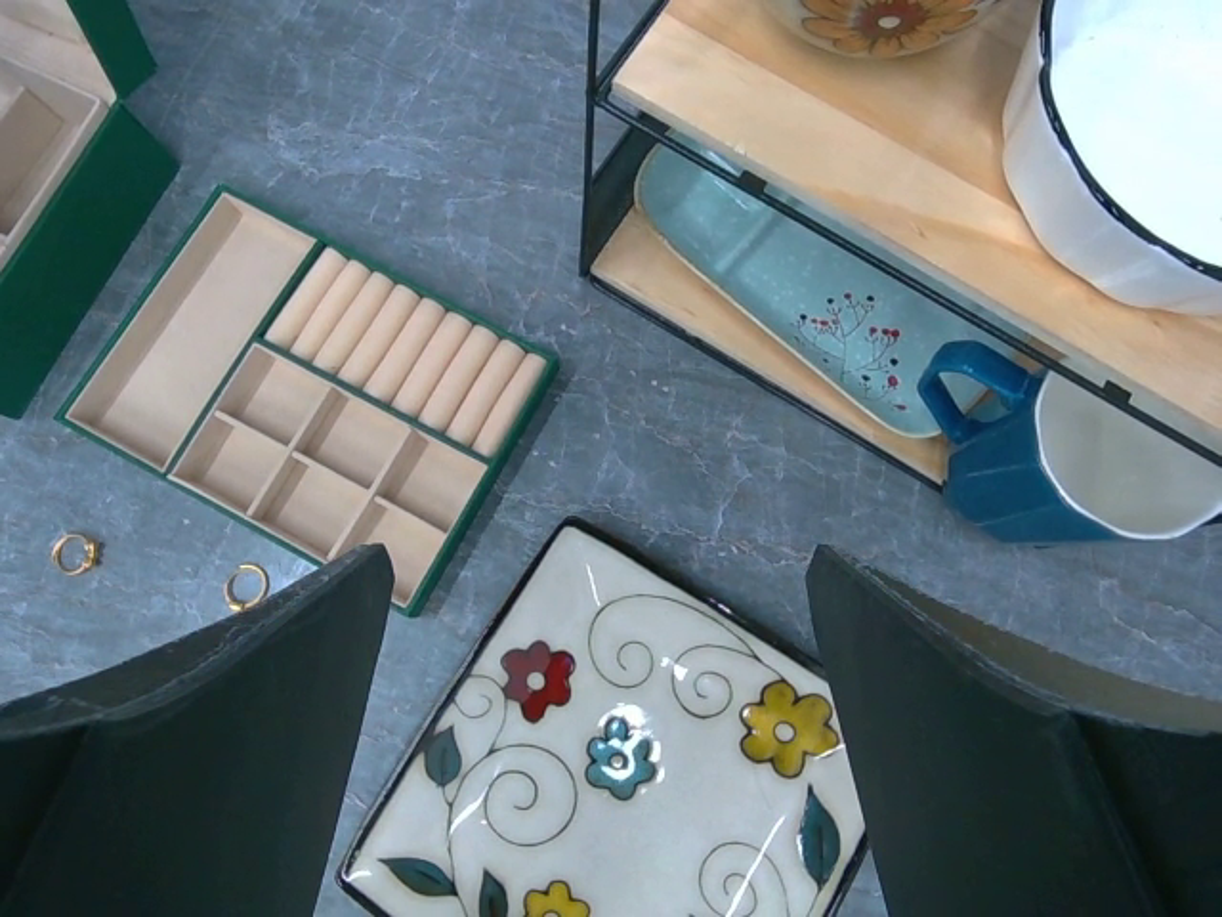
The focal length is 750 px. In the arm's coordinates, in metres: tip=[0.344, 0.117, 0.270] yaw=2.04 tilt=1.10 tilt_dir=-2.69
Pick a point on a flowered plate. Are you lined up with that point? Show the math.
Flowered plate: pixel (625, 759)
Spot straight below the gripper: (585, 609)
Offset right in the image ≈ 0.019 m
Offset up in the image ≈ -0.075 m
Image right, in the arm's axes = (cos(yaw), sin(yaw)) = (cos(2.04), sin(2.04)) = (-0.452, 0.892)
Image up, in the arm's axes = (-sin(yaw), cos(yaw)) = (-0.892, -0.452)
Move = offset right × image right + offset up × image up = 0.019 × (-0.452, 0.892) + (-0.075) × (-0.892, -0.452) = (0.058, 0.051) m
New position = tip + move = (0.344, 0.117) + (0.058, 0.051) = (0.402, 0.168) m
Length of the move = √(0.058² + 0.051²) = 0.077 m
Lined up (within 0.02 m)? 0.077 ≥ 0.02, so no
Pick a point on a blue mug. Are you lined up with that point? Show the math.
Blue mug: pixel (1066, 469)
Spot straight below the gripper: (585, 609)
Offset right in the image ≈ 0.188 m
Offset up in the image ≈ 0.047 m
Image right, in the arm's axes = (cos(yaw), sin(yaw)) = (cos(2.04), sin(2.04)) = (-0.452, 0.892)
Image up, in the arm's axes = (-sin(yaw), cos(yaw)) = (-0.892, -0.452)
Move = offset right × image right + offset up × image up = 0.188 × (-0.452, 0.892) + 0.047 × (-0.892, -0.452) = (-0.127, 0.146) m
New position = tip + move = (0.344, 0.117) + (-0.127, 0.146) = (0.217, 0.263) m
Length of the move = √((-0.127)² + 0.146²) = 0.194 m
Lined up (within 0.02 m)? 0.194 ≥ 0.02, so no
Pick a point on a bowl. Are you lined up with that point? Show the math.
Bowl: pixel (1114, 113)
Spot straight below the gripper: (585, 609)
Offset right in the image ≈ 0.182 m
Offset up in the image ≈ 0.160 m
Image right, in the arm's axes = (cos(yaw), sin(yaw)) = (cos(2.04), sin(2.04)) = (-0.452, 0.892)
Image up, in the arm's axes = (-sin(yaw), cos(yaw)) = (-0.892, -0.452)
Move = offset right × image right + offset up × image up = 0.182 × (-0.452, 0.892) + 0.160 × (-0.892, -0.452) = (-0.225, 0.090) m
New position = tip + move = (0.344, 0.117) + (-0.225, 0.090) = (0.119, 0.207) m
Length of the move = √((-0.225)² + 0.090²) = 0.242 m
Lined up (within 0.02 m)? 0.242 ≥ 0.02, so no
